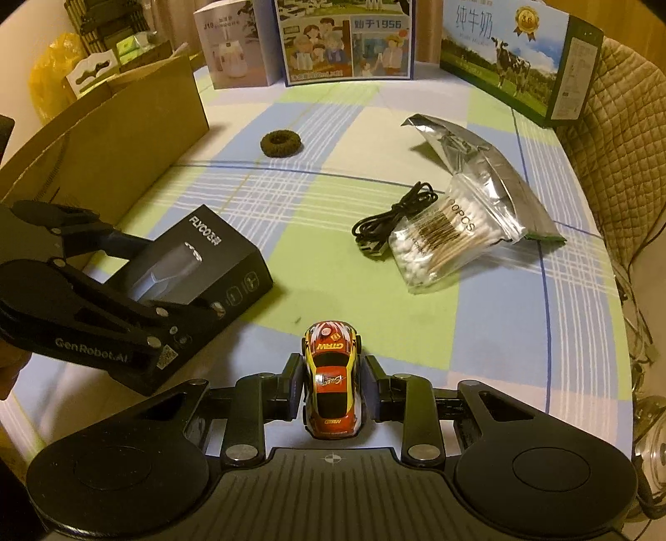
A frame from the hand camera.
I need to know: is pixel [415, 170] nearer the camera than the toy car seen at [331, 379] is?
No
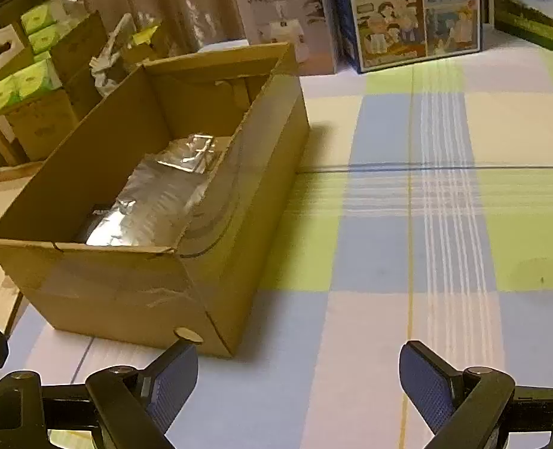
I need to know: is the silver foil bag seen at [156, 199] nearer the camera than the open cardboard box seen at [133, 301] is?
No
